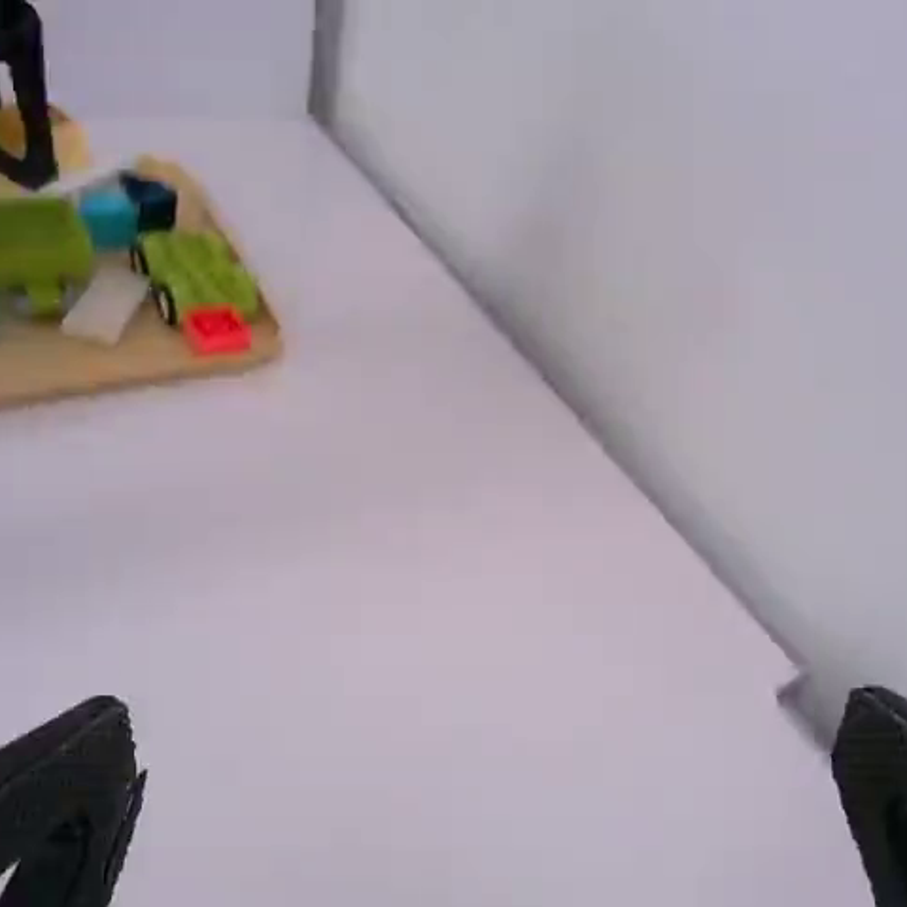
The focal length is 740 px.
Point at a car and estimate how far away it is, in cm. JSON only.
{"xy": [193, 273], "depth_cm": 50.1}
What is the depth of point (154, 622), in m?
0.35
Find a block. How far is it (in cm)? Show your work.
Location: (214, 331)
Edges: (186, 333), (248, 327)
Size in pixels = √((248 - 186)² + (333 - 327)²) = 62 px
True size ≈ 3.8 cm
Distance = focal length × true size / size in pixels = 740 × 3.8 / 62 = 45.4 cm
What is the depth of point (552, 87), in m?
0.52
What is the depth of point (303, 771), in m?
0.32
